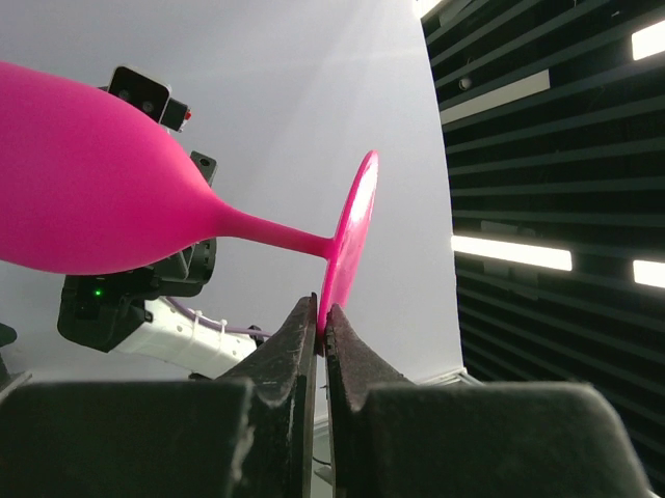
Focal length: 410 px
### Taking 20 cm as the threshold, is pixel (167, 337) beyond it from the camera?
Yes.

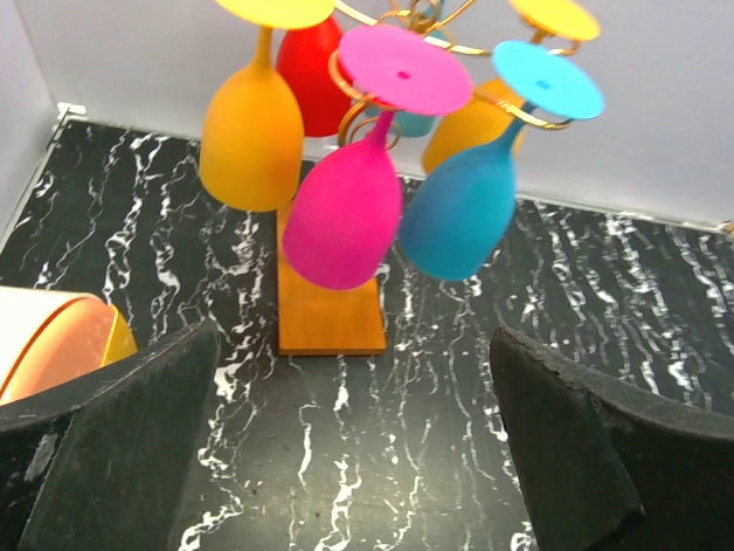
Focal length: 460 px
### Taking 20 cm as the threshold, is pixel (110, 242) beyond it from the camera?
Yes.

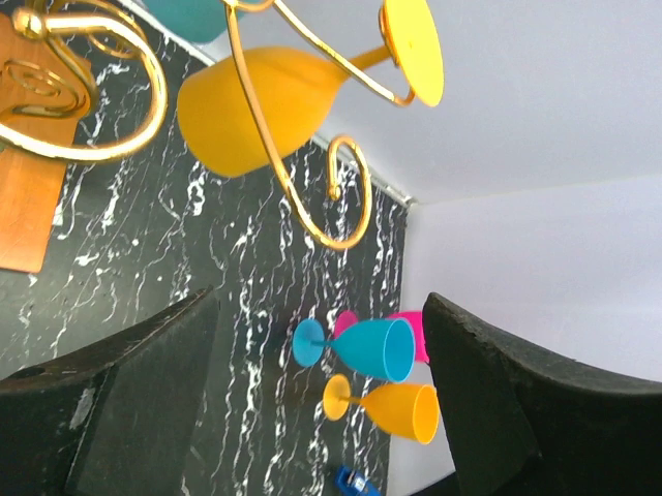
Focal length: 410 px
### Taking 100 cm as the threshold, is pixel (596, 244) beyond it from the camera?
No.

